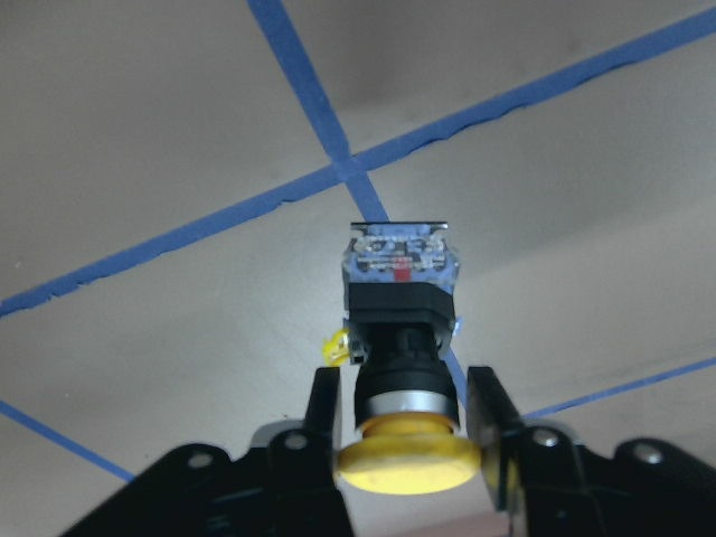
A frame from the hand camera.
distance camera pixel (397,234)
No need to be exact. Answer in a sentence. -> From the lens, pixel (397,234) is about 17 centimeters away.
Measure how far pixel (214,360) and pixel (397,234) are from each other. No need to be exact. Answer in a sentence. -> Measured point to point, pixel (214,360) and pixel (397,234) are 16 centimeters apart.
Find the distance between pixel (224,455) and pixel (8,502). No need to be exact. Answer in a sentence. -> distance from pixel (224,455) to pixel (8,502) is roughly 38 centimeters
